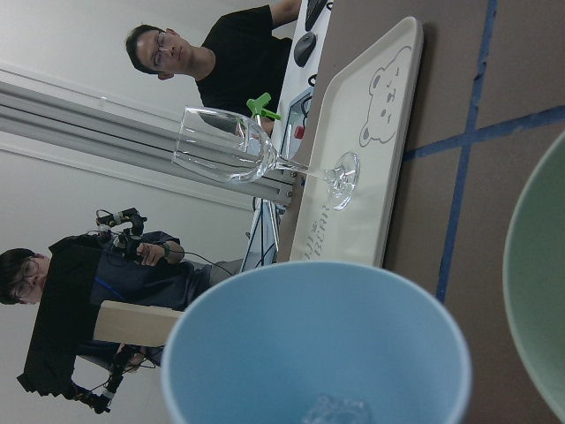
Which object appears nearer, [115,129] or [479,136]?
[479,136]

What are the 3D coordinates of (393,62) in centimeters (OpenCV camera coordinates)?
(11.8, -16.3, 43.9)

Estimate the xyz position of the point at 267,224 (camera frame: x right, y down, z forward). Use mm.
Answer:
(-39, 27, 1052)

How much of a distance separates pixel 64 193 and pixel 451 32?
2369mm

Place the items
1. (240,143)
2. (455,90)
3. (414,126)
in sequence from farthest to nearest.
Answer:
(240,143) → (414,126) → (455,90)

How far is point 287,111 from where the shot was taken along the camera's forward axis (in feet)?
4.085

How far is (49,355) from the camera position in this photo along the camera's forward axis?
110.0cm

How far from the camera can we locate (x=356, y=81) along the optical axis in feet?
1.716

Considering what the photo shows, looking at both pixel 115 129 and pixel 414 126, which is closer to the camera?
pixel 414 126

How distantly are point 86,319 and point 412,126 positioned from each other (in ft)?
3.506

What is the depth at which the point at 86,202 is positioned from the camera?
232.5cm

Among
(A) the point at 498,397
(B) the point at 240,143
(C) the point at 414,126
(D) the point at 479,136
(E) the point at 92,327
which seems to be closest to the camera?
(A) the point at 498,397

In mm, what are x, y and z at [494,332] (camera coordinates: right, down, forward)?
(125, 70, 242)

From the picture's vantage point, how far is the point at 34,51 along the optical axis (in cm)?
225.4

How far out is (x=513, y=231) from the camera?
0.177 meters

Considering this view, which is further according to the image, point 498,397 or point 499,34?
point 499,34

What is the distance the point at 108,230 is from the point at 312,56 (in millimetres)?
772

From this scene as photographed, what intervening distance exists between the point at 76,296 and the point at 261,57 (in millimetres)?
1127

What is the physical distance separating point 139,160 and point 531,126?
499 millimetres

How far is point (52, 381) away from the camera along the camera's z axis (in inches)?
43.53

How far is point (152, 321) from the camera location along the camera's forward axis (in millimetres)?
1186

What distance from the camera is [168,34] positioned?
1.622 m

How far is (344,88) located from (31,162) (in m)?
2.229
